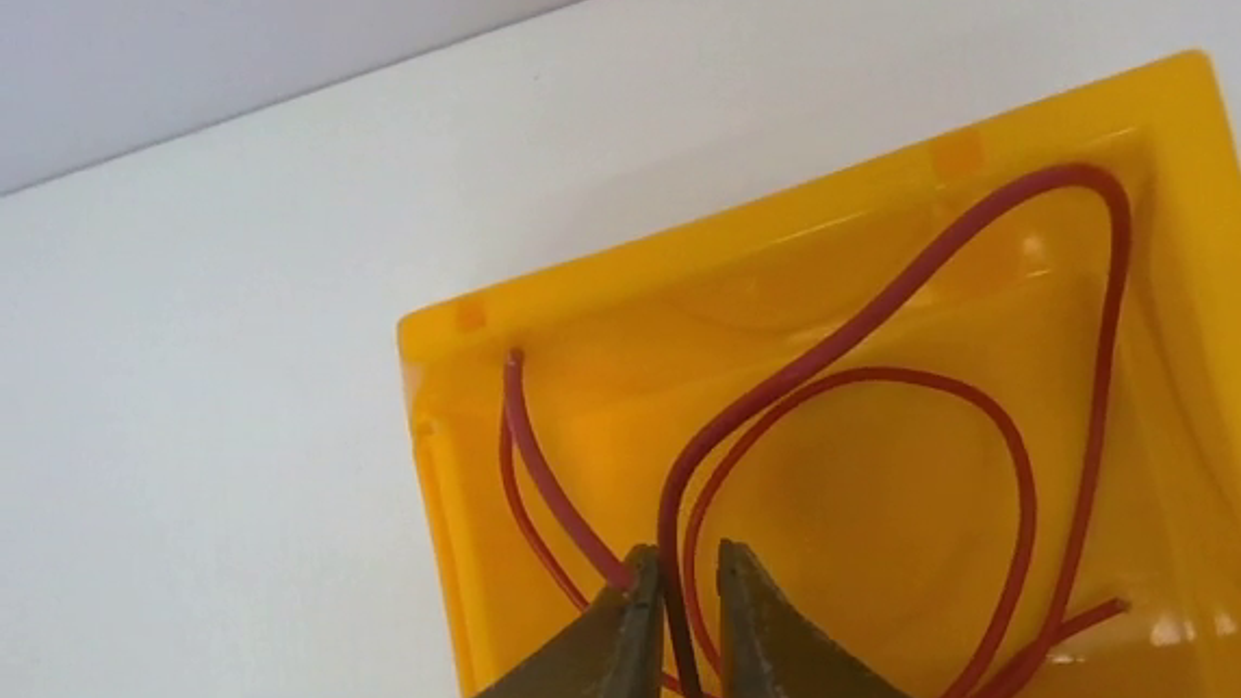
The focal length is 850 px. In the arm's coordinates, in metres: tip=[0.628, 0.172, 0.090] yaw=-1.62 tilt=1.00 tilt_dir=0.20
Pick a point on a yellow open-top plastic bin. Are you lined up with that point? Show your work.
Yellow open-top plastic bin: pixel (879, 490)
Where the gripper would land if lowered vertically: (789, 548)
Error right in the picture ≈ 0.022 m
Error up in the picture ≈ 0.014 m
Picture right, in the arm's axes = (cos(yaw), sin(yaw)) = (cos(-1.62), sin(-1.62)) = (-0.049, -0.999)
Picture up, in the arm's axes = (-sin(yaw), cos(yaw)) = (0.999, -0.049)
Move = error right * picture right + error up * picture up = 0.022 * (-0.049, -0.999) + 0.014 * (0.999, -0.049) = (0.013, -0.023) m
New position = tip + move = (0.628, 0.172) + (0.013, -0.023) = (0.641, 0.149) m
Distance to move = sqrt(0.013^2 + (-0.023)^2) = 0.026 m
Lined up (within 0.02 m)? 0.026 >= 0.02, so no
